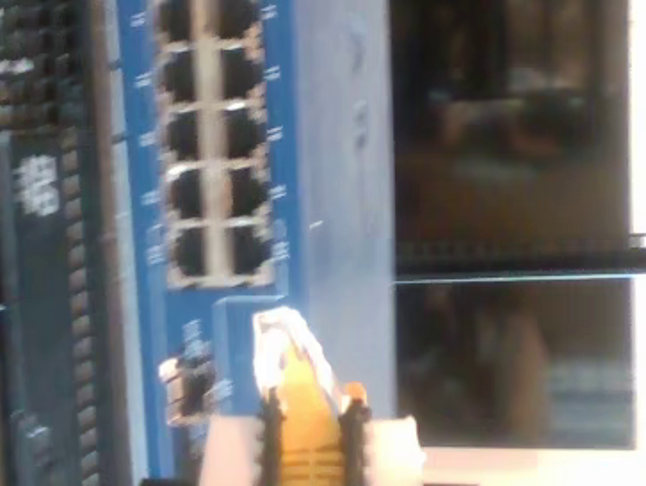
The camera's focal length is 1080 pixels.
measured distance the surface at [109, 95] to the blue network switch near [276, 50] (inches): 1.6
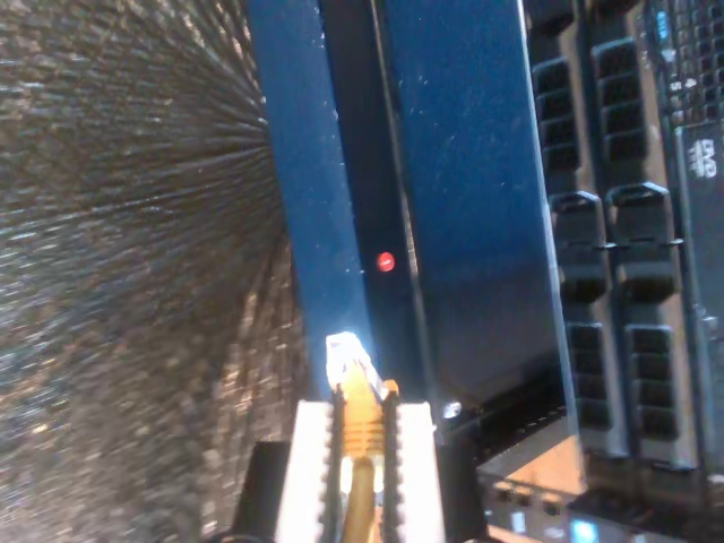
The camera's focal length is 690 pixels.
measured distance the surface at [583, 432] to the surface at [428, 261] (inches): 6.7
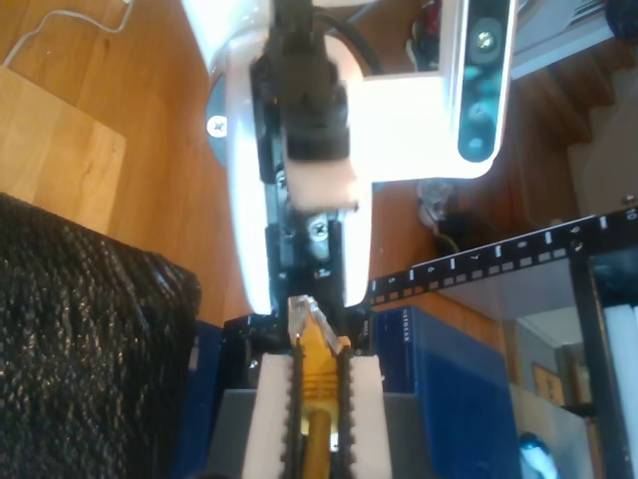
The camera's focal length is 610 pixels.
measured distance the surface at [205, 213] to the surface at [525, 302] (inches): 57.1
